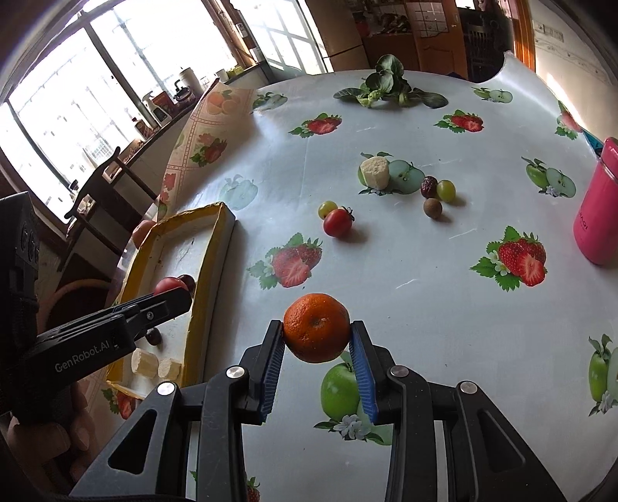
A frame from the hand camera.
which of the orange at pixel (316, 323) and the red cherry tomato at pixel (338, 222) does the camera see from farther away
red cherry tomato

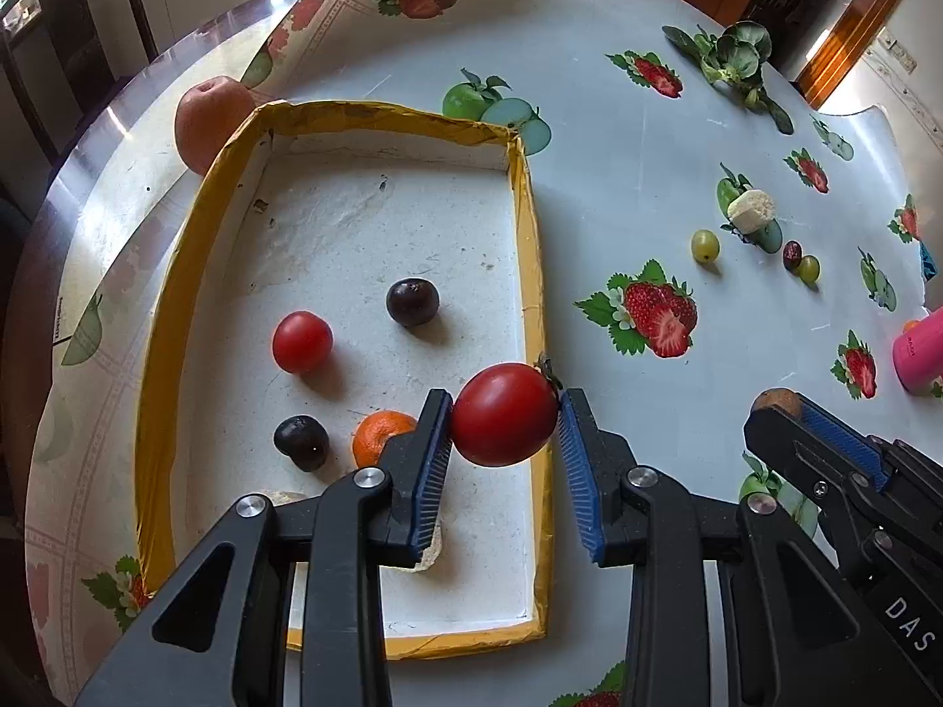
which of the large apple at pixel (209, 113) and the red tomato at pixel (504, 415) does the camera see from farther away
large apple

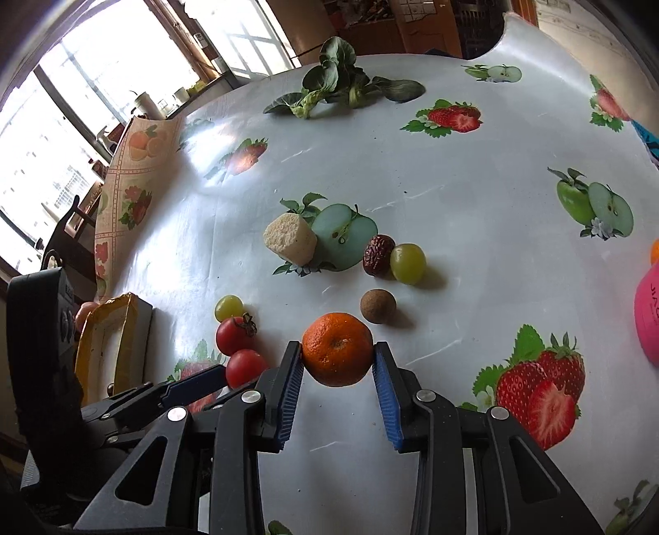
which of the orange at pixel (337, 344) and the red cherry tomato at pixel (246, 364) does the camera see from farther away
red cherry tomato

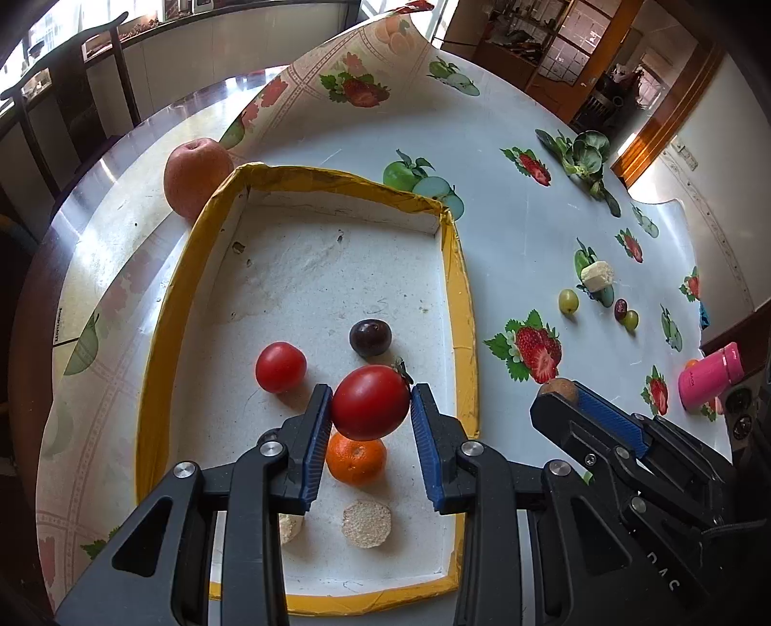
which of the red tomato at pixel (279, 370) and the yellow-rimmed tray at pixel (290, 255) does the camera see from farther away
yellow-rimmed tray

